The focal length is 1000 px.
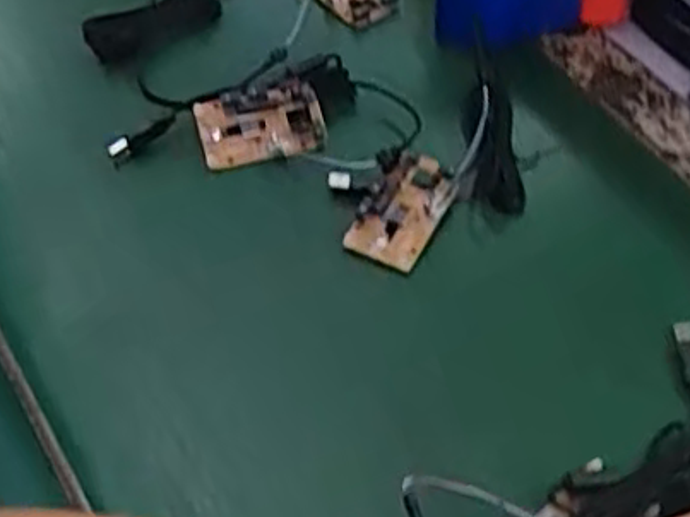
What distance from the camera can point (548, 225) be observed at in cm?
61.8

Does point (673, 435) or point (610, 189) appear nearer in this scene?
point (673, 435)

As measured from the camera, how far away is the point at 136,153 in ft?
2.180

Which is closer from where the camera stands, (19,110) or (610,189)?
(610,189)

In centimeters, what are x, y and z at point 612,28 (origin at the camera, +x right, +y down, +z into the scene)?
(19.6, -16.9, 73.5)

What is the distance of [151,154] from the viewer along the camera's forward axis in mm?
665

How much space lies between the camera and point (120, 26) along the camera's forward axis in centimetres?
72.5

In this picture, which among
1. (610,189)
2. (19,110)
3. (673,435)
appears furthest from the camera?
(19,110)

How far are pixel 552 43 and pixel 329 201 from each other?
22.1cm

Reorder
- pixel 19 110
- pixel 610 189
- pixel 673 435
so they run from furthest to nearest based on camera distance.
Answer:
pixel 19 110 → pixel 610 189 → pixel 673 435

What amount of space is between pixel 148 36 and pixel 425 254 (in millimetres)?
281

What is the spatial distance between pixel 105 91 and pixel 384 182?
211 millimetres

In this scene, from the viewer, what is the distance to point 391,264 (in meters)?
0.593

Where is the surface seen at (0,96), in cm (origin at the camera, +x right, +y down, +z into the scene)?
(-24.3, -11.4, 73.0)

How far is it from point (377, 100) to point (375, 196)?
109 mm

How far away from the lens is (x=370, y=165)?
619mm

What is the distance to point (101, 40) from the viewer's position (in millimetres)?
713

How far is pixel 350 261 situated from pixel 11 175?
0.228m

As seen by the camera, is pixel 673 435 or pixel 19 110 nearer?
pixel 673 435

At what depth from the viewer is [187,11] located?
754mm

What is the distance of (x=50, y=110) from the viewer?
2.282 feet

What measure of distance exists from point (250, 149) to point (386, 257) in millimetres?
127

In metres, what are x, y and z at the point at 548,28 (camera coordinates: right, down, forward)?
(0.152, -0.171, 0.748)
